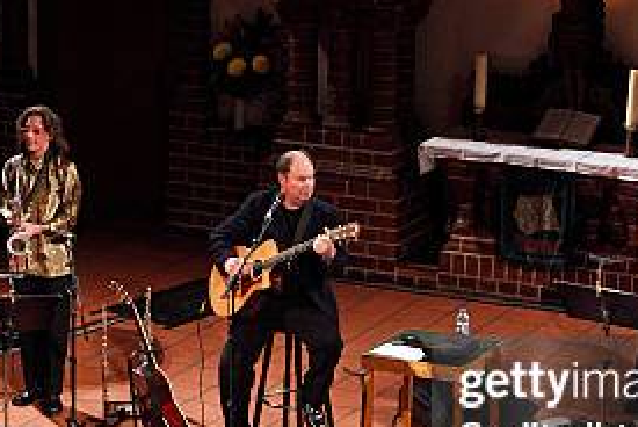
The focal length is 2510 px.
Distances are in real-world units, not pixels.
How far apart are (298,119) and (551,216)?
1.97 metres

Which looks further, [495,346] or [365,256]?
[365,256]

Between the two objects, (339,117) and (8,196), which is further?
(339,117)

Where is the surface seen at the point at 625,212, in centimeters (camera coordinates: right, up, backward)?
(209, 1, -1719)

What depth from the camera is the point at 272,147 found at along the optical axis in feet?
59.2

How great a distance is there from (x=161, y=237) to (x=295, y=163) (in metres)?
5.96

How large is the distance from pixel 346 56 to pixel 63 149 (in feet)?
12.2

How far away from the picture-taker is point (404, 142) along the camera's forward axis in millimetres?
17793

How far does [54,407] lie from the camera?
48.5 ft

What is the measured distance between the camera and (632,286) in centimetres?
1679

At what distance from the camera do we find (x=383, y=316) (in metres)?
17.0

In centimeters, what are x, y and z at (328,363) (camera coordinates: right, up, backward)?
(5, -81, -1366)

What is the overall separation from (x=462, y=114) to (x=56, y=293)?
4.56 m

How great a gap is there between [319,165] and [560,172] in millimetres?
1768

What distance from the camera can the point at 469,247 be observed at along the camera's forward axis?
57.7ft

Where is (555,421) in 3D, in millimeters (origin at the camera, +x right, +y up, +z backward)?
(1357, -1191, -14416)

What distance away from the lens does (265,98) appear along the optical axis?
61.8 ft

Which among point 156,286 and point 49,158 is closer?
point 49,158

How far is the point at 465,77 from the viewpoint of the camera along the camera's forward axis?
18.1 metres

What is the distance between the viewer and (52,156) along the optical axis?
14387 millimetres

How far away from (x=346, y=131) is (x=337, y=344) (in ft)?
14.2
